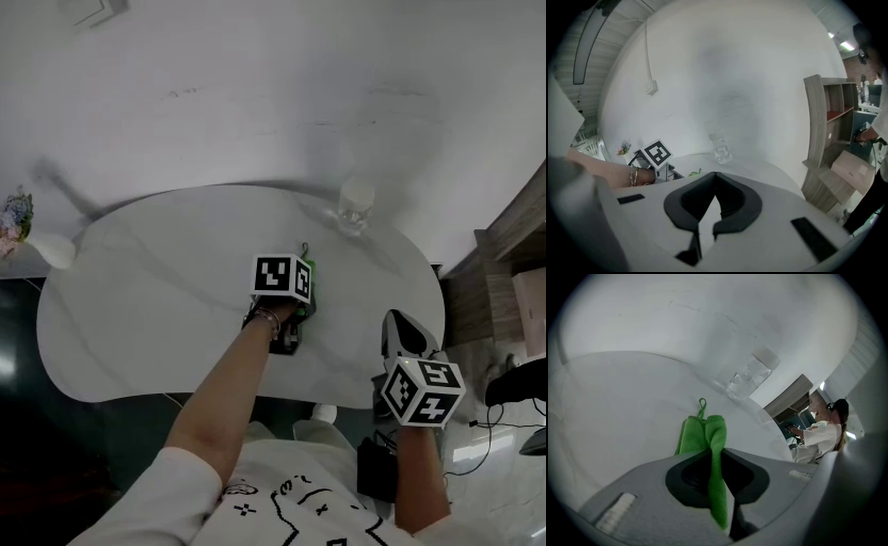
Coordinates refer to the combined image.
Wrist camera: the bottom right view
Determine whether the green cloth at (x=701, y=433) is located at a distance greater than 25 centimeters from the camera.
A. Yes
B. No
B.
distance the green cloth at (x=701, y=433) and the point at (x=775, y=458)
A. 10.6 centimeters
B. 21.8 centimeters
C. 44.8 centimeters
B.
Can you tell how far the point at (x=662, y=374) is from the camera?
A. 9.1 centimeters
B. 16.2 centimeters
B.
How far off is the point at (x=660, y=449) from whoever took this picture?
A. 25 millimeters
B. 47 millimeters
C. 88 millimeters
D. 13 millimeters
C.
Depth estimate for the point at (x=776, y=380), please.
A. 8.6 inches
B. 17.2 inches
B.
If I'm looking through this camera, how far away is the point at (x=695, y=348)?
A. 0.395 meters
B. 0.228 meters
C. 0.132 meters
B.
